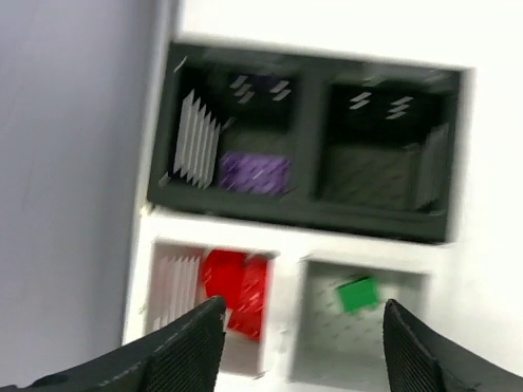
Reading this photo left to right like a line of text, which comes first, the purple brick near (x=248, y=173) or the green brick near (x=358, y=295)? the purple brick
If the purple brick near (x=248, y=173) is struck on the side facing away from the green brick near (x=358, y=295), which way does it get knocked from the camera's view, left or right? right
